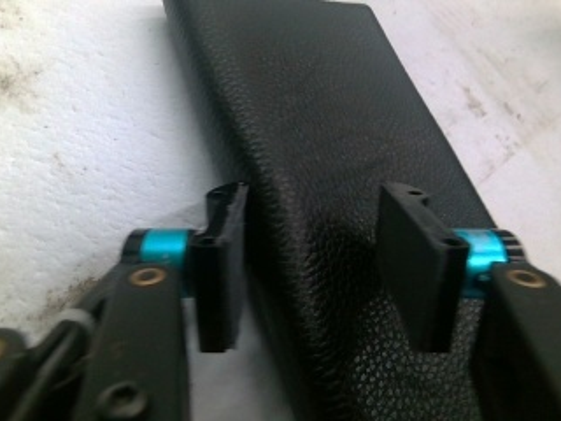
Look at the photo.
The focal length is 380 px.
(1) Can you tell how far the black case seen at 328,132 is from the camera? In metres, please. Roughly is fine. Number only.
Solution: 0.12
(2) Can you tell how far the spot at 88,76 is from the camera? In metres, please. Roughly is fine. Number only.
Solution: 0.12
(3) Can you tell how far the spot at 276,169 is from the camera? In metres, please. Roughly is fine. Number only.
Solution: 0.10
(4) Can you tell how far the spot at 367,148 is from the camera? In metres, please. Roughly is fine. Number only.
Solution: 0.13
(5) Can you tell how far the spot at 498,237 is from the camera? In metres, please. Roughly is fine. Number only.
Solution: 0.08
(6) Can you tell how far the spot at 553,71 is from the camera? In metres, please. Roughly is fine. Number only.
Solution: 0.29
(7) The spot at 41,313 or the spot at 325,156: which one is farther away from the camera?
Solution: spot at 325,156
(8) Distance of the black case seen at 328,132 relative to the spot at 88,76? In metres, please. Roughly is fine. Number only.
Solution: 0.08
